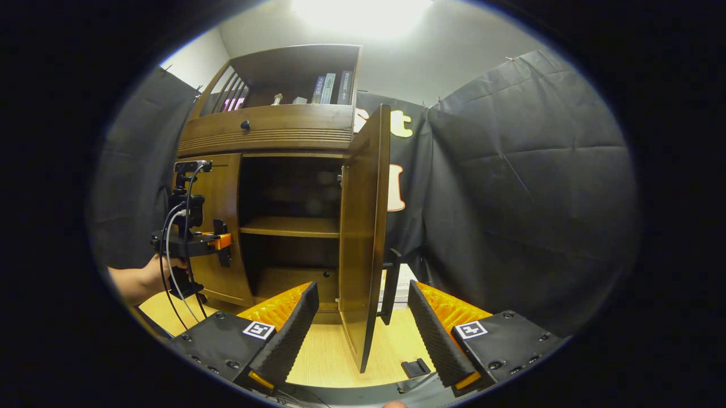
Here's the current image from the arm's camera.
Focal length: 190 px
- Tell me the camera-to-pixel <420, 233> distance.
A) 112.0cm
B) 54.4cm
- A
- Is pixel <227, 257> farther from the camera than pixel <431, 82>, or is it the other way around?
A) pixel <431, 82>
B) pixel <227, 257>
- A
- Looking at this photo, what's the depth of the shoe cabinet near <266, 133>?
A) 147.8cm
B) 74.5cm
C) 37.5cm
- C
